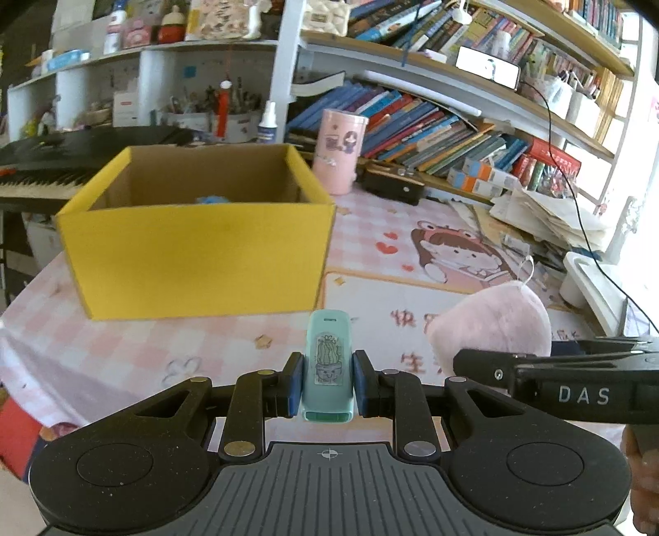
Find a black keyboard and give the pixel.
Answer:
(62, 152)

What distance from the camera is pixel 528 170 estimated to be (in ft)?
2.297

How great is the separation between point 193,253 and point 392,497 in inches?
9.06

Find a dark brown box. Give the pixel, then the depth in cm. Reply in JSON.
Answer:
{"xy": [391, 187], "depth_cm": 61.0}

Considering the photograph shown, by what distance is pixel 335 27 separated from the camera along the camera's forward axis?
0.484 metres

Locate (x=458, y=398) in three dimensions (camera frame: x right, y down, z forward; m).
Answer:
(0.037, 0.033, 0.079)

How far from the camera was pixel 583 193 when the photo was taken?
69.1 cm

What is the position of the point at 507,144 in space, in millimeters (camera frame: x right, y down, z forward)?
(480, -380, 680)

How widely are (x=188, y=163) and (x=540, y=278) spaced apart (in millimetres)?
624

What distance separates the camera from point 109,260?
20.6cm

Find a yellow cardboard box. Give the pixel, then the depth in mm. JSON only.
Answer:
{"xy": [198, 255], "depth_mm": 232}

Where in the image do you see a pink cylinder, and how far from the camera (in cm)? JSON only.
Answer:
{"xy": [340, 150], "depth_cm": 52.8}

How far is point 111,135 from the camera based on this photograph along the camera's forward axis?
1.938ft

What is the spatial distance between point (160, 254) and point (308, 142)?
0.548 metres

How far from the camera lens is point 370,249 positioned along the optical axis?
438 mm

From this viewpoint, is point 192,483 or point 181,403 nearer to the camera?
point 192,483

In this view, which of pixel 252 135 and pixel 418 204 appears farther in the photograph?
pixel 252 135

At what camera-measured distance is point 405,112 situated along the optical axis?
652mm

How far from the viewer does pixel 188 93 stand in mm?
757

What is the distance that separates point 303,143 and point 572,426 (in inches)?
28.49

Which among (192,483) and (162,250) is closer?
(192,483)

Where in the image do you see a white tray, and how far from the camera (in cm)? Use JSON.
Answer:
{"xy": [593, 284], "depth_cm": 37.3}
